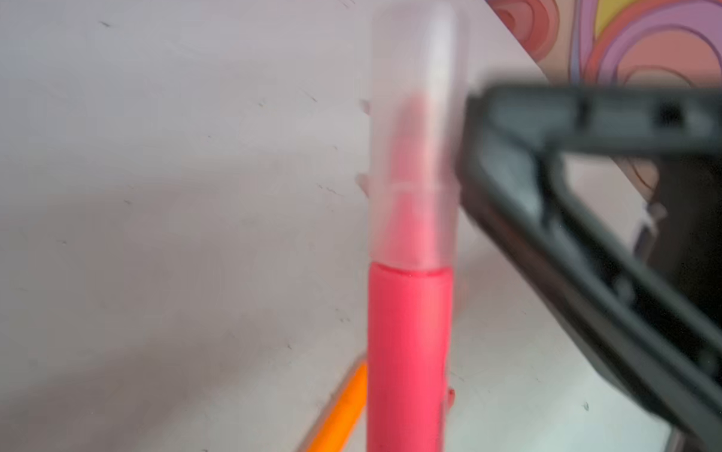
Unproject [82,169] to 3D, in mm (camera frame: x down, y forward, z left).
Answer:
(-28, 241, 153)

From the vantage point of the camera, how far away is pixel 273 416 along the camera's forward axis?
0.678 feet

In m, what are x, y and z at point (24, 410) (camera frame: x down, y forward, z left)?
(0.072, 0.172, 0.137)

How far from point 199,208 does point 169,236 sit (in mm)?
25

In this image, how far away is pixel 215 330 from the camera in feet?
0.72

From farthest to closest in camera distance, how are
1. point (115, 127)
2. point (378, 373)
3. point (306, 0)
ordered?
point (306, 0), point (115, 127), point (378, 373)

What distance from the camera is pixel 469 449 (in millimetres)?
235

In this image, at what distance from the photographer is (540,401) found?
0.911ft

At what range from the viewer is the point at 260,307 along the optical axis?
0.774ft

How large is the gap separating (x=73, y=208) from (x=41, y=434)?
106 millimetres

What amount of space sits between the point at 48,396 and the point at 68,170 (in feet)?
0.38

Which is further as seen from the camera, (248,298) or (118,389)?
(248,298)

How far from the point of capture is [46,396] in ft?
0.58

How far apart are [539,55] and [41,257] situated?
70.9cm

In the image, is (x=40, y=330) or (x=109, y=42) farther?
(x=109, y=42)

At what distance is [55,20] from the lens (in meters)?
0.29

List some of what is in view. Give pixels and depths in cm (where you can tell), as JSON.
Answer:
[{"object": "hot pink pen", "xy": [408, 373]}, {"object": "translucent cap", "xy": [413, 123], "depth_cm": 6.1}]

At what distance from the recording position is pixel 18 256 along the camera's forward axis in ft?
0.67
